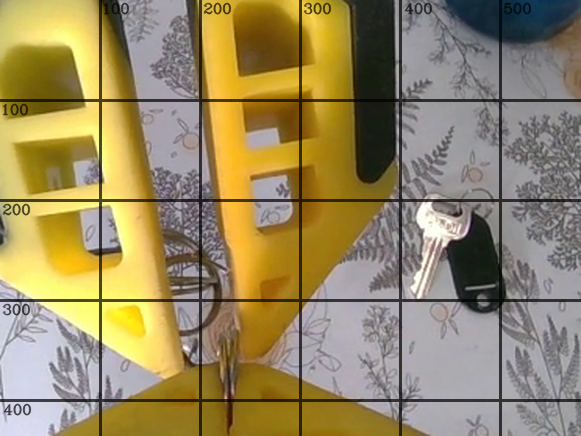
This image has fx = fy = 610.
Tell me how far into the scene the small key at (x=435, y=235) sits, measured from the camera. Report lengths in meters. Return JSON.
{"value_m": 0.303}
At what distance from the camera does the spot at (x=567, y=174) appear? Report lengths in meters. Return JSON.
{"value_m": 0.324}
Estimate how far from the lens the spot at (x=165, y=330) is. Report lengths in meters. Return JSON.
{"value_m": 0.093}
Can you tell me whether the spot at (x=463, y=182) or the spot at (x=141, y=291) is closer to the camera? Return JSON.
{"value": "spot at (x=141, y=291)"}
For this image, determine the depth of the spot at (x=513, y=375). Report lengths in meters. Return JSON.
{"value_m": 0.288}
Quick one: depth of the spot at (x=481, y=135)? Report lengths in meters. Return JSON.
{"value_m": 0.326}
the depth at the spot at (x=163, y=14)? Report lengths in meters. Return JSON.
{"value_m": 0.328}
